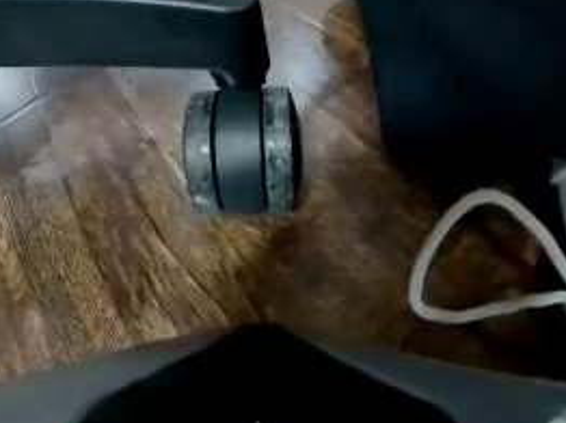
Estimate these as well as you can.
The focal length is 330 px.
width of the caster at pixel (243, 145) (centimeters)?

roughly 4.5 cm

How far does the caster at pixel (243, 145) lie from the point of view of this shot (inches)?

Approximately 4.9 in.

